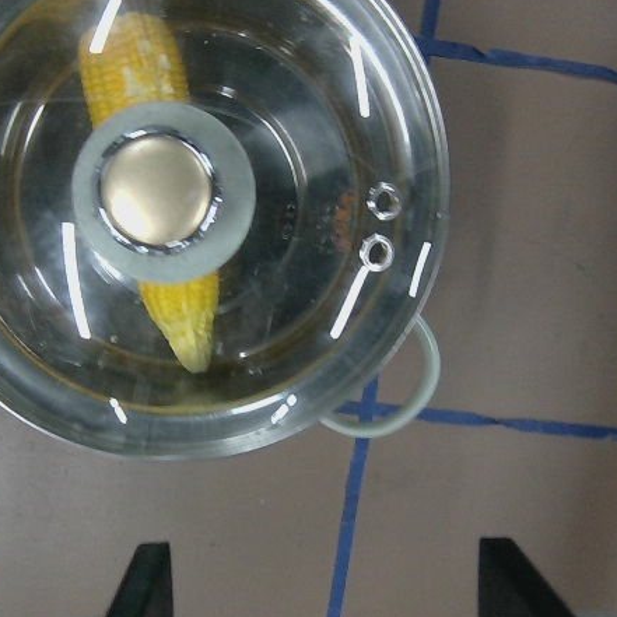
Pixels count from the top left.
- Please say distance from gripper finger tip until the lid. A rough figure will do.
- 13 centimetres.
- Measure the gap from the fingertips to the corn near 136,69. A rough figure will do.
- 24 centimetres.
